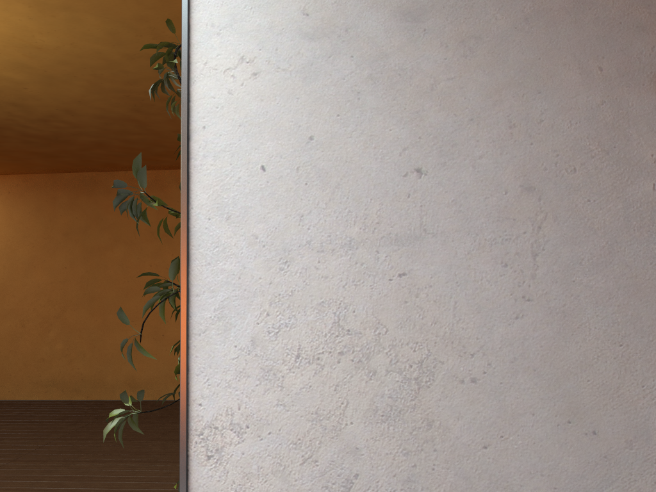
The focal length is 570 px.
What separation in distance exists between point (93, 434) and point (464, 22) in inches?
213

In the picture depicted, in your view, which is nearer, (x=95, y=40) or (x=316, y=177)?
(x=316, y=177)

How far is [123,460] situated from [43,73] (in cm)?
311

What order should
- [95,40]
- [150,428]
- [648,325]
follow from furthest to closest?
1. [150,428]
2. [95,40]
3. [648,325]

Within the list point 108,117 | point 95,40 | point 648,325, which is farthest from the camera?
point 108,117

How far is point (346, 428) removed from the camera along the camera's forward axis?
4.98 feet

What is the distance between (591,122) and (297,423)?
3.71 feet

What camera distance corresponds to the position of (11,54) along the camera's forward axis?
3808 millimetres

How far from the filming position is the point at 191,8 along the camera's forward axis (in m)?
1.64

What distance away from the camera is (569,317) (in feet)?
4.90

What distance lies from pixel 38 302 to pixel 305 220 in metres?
7.11

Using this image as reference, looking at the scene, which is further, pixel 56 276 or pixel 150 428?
pixel 56 276

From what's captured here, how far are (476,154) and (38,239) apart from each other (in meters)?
7.42

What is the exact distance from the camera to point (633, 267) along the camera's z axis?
1490 mm

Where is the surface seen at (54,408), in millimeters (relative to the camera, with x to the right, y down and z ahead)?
(-3286, 1953, 6832)

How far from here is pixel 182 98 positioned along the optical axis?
5.28ft

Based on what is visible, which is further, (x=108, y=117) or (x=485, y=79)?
(x=108, y=117)

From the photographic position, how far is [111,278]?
24.6 feet

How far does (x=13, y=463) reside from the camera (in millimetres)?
4659

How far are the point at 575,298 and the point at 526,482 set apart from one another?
1.63 ft

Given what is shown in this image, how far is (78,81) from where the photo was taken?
431cm

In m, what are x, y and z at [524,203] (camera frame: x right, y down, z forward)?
(0.53, -0.11, 1.52)

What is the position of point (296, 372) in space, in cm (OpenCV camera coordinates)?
(-8, 34, 154)
